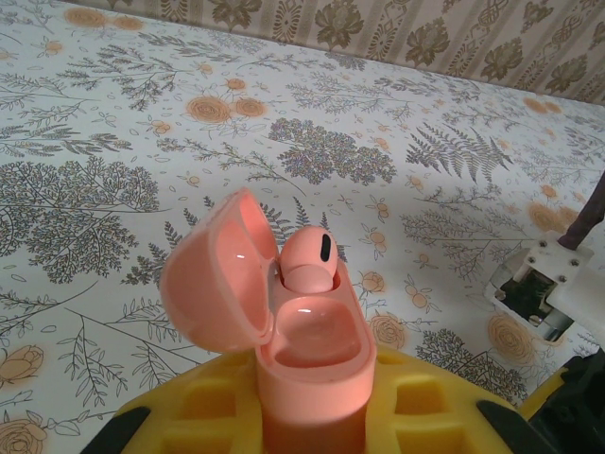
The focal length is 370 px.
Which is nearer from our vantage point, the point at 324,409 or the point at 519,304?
the point at 324,409

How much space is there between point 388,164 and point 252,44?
22.8 centimetres

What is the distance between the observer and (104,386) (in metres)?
0.194

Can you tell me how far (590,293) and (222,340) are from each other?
0.173 meters

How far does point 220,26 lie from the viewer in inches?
18.96

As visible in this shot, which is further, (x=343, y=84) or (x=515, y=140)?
(x=515, y=140)

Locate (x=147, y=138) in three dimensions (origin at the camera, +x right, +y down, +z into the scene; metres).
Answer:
(-0.133, -0.075, 0.308)

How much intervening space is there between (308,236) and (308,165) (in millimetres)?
257

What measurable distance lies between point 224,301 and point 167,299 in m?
0.012

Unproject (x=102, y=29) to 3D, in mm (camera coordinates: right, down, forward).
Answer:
(-214, -208, 383)

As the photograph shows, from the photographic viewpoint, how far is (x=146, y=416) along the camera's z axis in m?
0.061

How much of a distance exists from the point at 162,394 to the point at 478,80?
0.681m

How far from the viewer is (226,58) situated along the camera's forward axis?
413 millimetres

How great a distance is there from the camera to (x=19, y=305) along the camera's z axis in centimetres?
20.6

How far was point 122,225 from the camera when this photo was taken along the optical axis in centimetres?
25.3

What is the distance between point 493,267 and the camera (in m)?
0.327

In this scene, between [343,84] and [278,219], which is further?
[343,84]

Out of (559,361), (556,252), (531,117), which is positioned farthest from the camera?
(531,117)

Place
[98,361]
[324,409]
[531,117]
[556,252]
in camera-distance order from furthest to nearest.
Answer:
[531,117], [98,361], [556,252], [324,409]

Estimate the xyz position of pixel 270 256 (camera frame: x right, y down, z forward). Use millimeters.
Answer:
(-9, 7, 94)

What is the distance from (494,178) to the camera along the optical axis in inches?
16.23

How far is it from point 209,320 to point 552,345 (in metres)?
0.322

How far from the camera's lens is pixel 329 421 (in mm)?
61
